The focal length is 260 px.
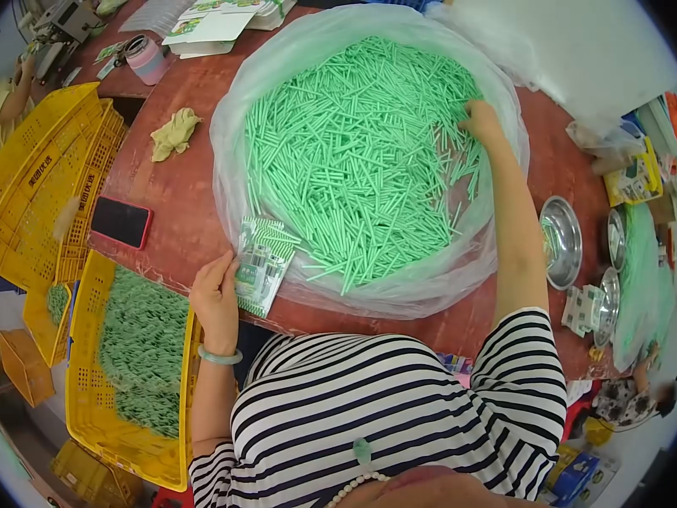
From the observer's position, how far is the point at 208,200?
1.277 ft

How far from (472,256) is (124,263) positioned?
63.3 centimetres

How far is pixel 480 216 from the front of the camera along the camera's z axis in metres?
0.42

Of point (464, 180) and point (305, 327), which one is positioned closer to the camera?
point (305, 327)

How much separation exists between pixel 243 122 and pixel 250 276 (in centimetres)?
23.7

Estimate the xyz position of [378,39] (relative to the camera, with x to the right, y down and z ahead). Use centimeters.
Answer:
(9.0, -44.1, 39.5)

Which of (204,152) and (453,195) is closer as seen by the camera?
(204,152)

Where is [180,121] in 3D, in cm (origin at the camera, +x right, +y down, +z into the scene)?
(-28.3, -24.0, 36.1)

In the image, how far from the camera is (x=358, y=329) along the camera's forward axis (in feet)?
1.33

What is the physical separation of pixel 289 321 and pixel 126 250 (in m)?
0.33

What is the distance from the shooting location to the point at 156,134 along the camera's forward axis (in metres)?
0.36

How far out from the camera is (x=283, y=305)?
1.326ft

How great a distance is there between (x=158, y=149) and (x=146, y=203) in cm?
10.2

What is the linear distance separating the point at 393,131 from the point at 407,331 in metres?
0.33

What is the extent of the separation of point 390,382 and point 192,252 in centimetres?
35.6

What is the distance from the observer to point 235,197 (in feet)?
1.20

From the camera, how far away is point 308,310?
40.7 cm

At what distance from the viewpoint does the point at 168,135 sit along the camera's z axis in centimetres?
36.3

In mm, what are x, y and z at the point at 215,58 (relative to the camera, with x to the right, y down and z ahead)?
(-265, -432, 403)

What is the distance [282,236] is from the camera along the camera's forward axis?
0.38 m

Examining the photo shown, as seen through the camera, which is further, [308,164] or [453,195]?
[453,195]
